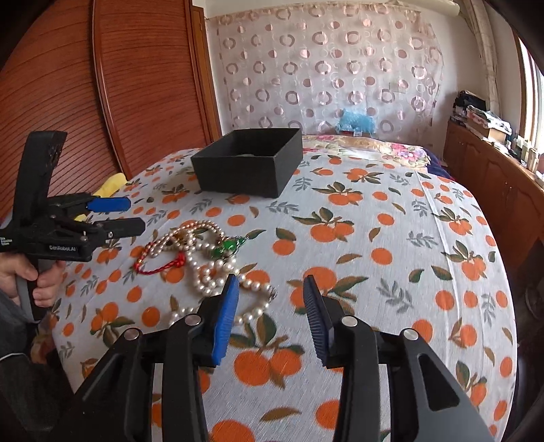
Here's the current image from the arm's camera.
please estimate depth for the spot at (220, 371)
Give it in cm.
About 11.6cm.
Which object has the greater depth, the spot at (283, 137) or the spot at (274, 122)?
Probably the spot at (274, 122).
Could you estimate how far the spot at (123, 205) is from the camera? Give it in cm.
Its depth is about 21.7cm.
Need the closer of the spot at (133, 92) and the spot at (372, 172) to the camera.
I'd say the spot at (372, 172).
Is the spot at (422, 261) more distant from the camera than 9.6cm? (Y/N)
Y
